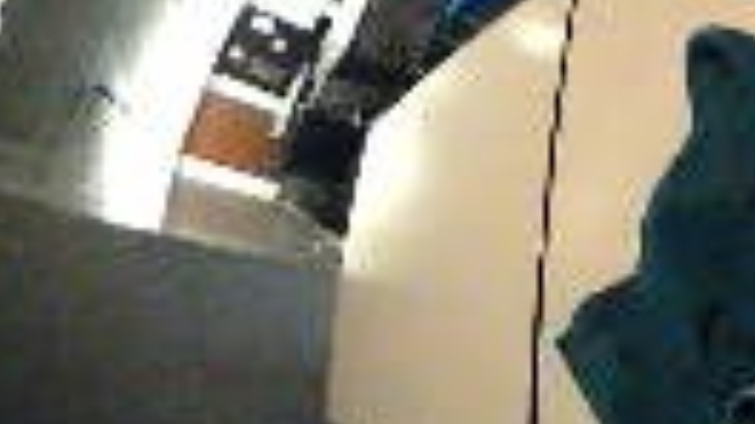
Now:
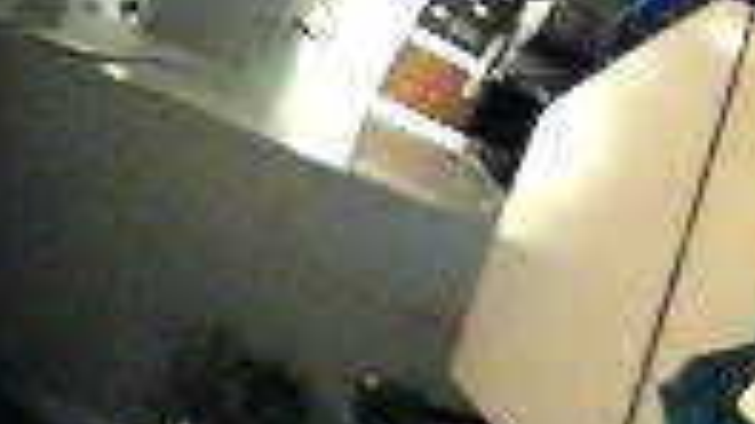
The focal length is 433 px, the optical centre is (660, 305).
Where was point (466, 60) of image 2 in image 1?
[269, 100]
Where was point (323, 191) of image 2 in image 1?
[152, 268]
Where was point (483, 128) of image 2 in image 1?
[297, 168]
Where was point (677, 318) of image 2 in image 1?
[556, 277]
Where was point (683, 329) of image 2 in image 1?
[565, 285]
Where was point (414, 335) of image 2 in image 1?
[275, 400]
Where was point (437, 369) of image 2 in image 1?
[311, 421]
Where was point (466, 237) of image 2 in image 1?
[302, 285]
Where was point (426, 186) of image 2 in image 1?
[247, 241]
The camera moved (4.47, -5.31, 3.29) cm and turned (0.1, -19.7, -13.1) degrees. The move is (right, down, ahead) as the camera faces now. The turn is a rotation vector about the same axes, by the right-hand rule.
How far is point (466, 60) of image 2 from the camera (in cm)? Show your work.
Match in image 1: (269, 100)
Lens distortion: too large to triangulate
Depth by eye ≈ 445.8 cm
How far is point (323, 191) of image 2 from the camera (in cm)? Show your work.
Match in image 1: (152, 268)
Lens distortion: too large to triangulate
Depth by eye ≈ 158.7 cm
